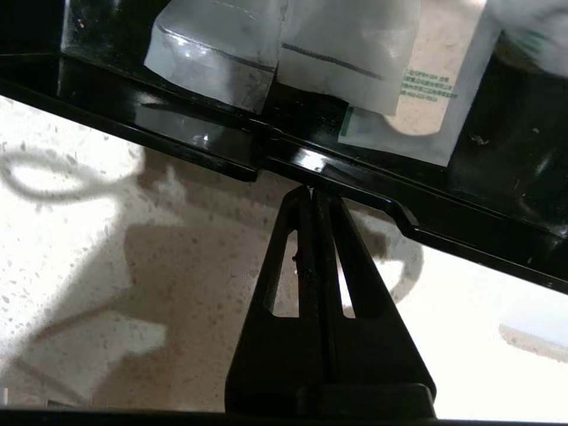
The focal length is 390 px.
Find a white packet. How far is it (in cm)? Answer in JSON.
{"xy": [338, 52], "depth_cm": 13.1}
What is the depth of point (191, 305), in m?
0.191
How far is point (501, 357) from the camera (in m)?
0.211
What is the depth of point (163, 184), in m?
0.166
